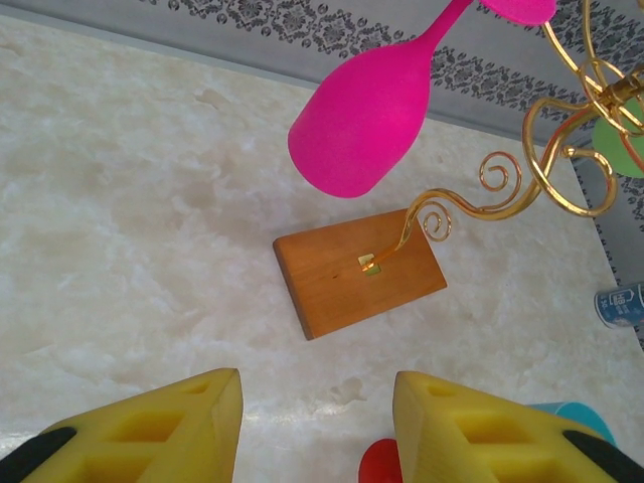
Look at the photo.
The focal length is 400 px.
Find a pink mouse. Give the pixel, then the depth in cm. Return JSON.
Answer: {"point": null, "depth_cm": null}
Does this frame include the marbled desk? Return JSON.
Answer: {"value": true}
